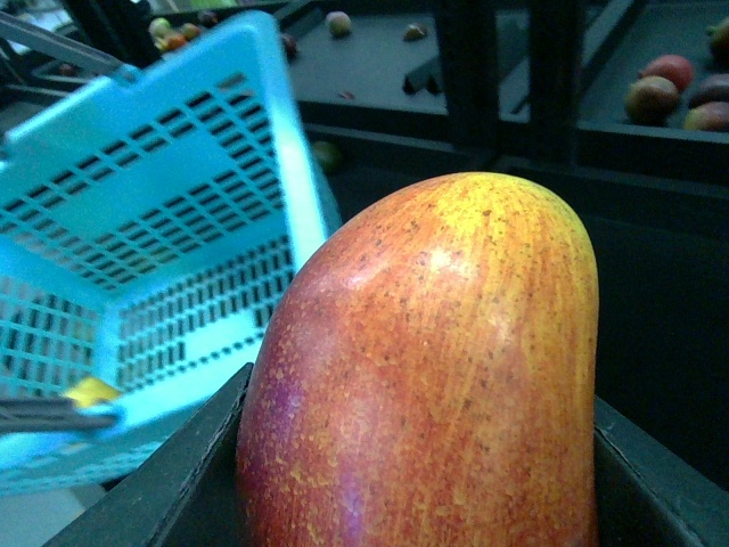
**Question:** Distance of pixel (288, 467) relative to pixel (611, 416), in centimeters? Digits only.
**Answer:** 5.6

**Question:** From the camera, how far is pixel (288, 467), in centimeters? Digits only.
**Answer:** 6.5

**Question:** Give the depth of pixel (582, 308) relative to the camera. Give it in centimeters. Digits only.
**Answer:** 7.2

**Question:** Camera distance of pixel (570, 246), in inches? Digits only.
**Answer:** 2.9

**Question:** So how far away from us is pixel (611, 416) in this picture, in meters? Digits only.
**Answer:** 0.079

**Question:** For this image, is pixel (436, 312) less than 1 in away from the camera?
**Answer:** no

